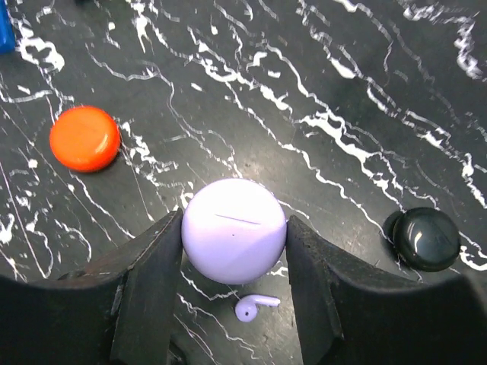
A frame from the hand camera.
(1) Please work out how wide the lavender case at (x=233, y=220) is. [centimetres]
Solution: Something like 5 centimetres.
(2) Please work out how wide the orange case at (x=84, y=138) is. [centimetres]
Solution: Something like 5 centimetres.
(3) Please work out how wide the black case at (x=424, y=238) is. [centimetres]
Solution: Something like 5 centimetres.
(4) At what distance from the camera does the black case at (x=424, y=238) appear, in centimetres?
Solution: Roughly 22 centimetres.
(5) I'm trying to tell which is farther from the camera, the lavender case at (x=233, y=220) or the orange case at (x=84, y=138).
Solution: Looks like the orange case.
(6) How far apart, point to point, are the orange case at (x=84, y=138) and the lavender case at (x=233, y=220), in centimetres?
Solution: Just about 15 centimetres.
